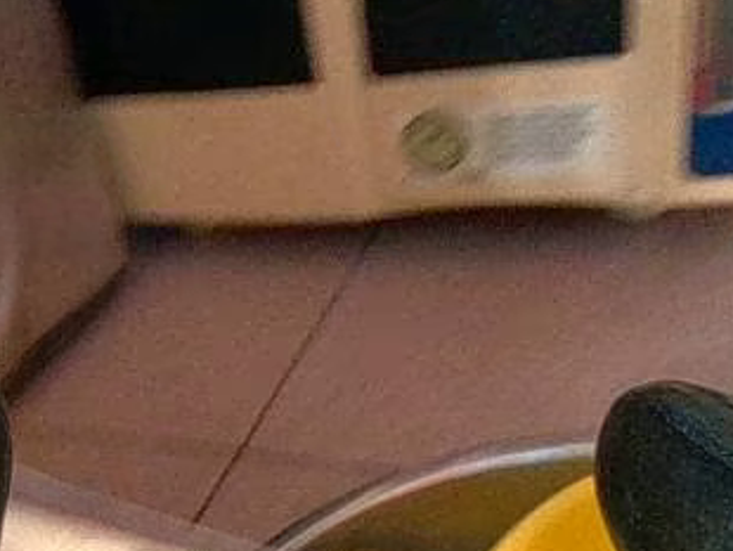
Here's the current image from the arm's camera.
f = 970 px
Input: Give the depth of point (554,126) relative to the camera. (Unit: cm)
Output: 28.4 centimetres.
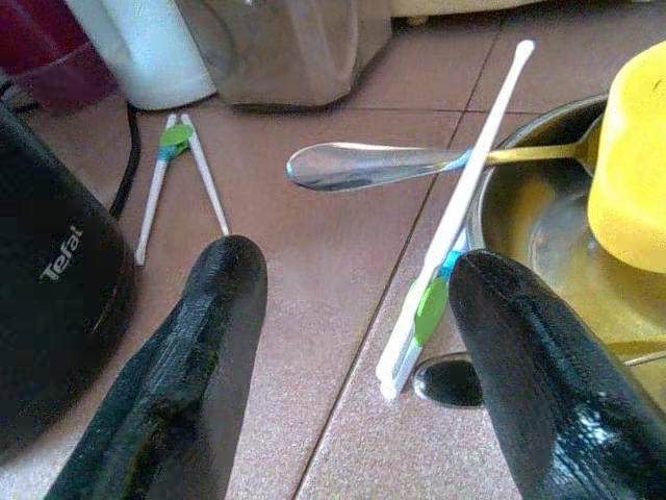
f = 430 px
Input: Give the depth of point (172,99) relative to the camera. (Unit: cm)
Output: 34.3 centimetres.
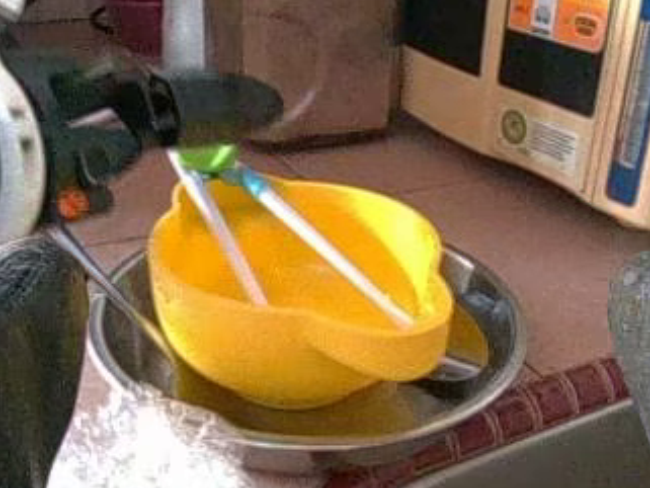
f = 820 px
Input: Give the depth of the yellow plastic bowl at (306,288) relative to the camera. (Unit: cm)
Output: 33.9 centimetres.
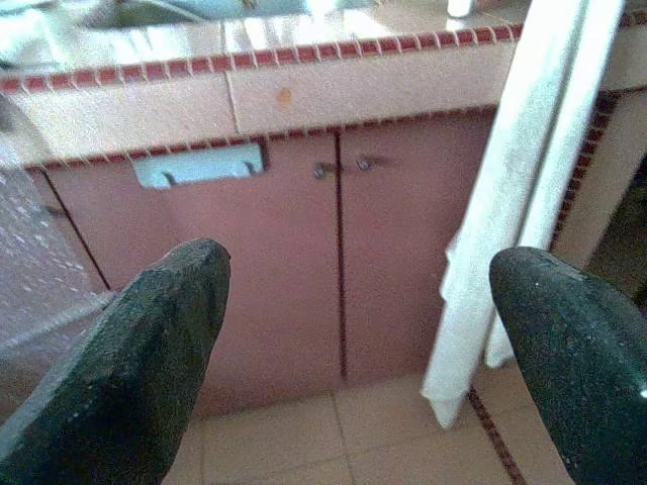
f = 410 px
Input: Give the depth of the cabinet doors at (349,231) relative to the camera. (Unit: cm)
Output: 57.3 centimetres.
